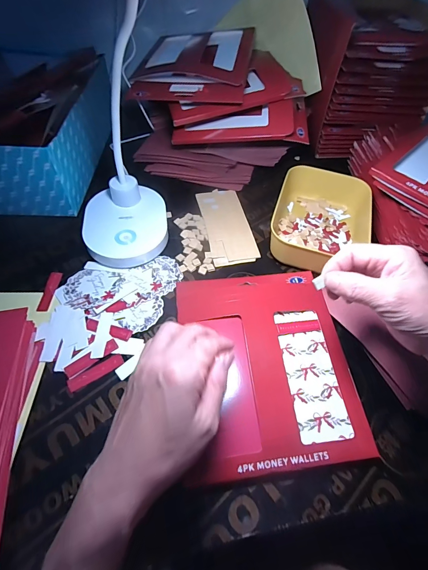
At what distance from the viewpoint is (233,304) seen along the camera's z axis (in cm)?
40.6

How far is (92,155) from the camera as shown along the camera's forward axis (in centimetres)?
57.3

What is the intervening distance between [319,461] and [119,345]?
250 mm

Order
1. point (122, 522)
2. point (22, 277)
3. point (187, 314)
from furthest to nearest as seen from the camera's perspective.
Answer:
point (22, 277) > point (187, 314) > point (122, 522)

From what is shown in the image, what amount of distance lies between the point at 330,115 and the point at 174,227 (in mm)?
368

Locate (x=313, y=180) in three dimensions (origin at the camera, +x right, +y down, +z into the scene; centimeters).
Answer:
(17.4, -18.3, 52.9)

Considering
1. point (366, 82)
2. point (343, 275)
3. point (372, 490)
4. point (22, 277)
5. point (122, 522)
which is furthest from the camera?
point (366, 82)

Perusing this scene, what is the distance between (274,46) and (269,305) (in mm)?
548

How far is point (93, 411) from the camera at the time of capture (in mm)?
347

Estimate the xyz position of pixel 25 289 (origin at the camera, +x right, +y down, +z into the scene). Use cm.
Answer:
(-25.3, 0.4, 44.6)

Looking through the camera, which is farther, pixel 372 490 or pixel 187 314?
pixel 187 314

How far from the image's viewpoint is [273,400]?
335 millimetres

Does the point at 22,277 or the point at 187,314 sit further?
the point at 22,277

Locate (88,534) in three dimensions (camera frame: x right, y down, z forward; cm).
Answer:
(-7.3, 14.7, 20.2)

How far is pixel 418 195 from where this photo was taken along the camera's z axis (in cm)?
41.2

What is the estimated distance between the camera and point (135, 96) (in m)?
0.520

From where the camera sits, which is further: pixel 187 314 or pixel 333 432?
pixel 187 314

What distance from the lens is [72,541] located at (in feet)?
0.670

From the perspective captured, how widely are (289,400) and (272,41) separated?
667 mm

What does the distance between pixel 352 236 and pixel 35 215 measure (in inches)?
20.01

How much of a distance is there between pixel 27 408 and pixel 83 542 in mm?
184

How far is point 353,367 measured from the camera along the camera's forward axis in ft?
1.230

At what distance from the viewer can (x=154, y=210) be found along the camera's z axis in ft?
1.617
